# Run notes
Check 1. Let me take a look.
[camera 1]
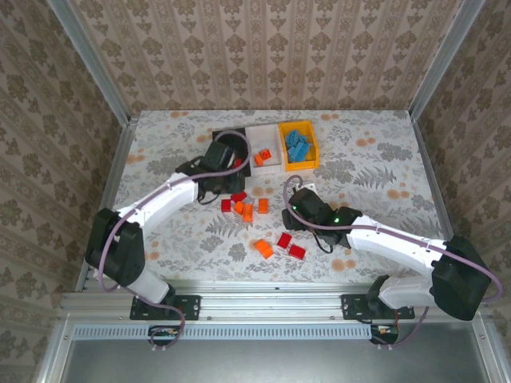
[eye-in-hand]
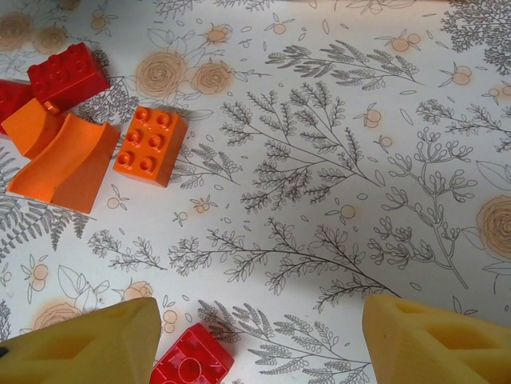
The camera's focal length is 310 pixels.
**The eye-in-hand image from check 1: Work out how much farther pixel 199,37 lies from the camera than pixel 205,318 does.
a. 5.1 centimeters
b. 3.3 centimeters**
a.

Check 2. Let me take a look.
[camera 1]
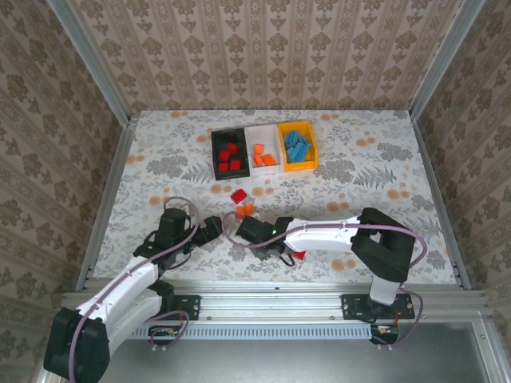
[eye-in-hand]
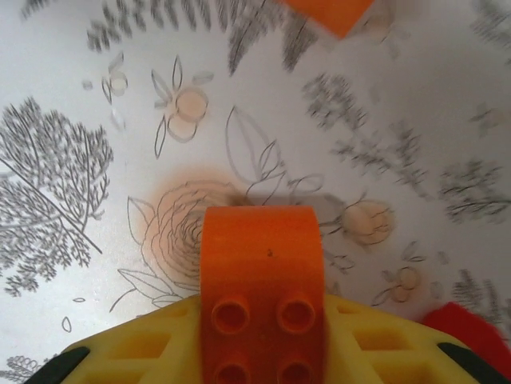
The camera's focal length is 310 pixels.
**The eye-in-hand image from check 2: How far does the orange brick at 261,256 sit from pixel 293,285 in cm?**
1.1 centimeters

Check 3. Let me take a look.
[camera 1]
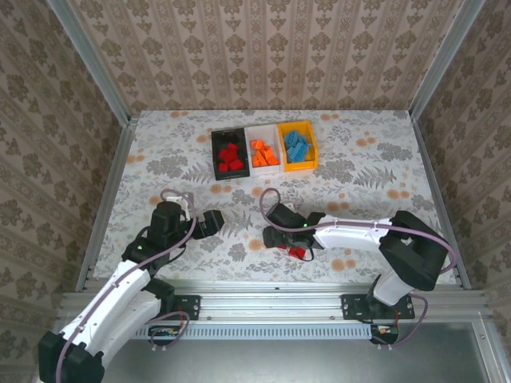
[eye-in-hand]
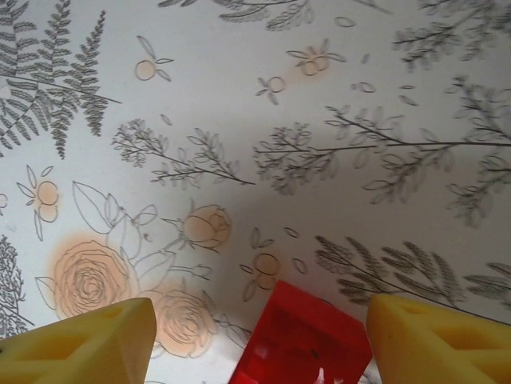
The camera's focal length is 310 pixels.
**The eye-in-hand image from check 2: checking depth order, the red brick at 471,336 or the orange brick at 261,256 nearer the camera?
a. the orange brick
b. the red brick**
a.

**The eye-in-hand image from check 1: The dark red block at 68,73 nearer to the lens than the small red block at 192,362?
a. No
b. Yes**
a.

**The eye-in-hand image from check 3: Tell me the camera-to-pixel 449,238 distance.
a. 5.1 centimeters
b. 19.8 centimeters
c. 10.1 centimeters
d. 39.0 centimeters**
c.

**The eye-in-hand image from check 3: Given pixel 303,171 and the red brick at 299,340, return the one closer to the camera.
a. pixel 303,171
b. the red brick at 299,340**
b.

